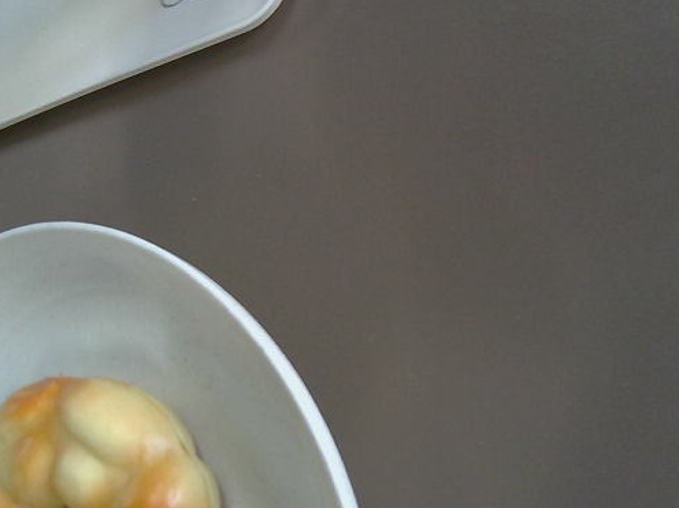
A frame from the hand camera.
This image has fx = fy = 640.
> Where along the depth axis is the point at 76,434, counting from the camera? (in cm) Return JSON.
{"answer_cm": 17.1}
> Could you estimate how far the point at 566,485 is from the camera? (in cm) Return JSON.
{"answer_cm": 25.4}
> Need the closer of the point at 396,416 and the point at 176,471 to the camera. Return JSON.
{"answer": "point at 176,471"}
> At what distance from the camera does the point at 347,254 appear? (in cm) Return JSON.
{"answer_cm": 29.9}
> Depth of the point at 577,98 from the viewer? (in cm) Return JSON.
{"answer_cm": 26.3}
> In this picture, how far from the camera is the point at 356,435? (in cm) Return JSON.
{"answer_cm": 29.0}
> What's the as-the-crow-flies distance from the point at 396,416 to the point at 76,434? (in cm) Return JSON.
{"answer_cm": 15.1}
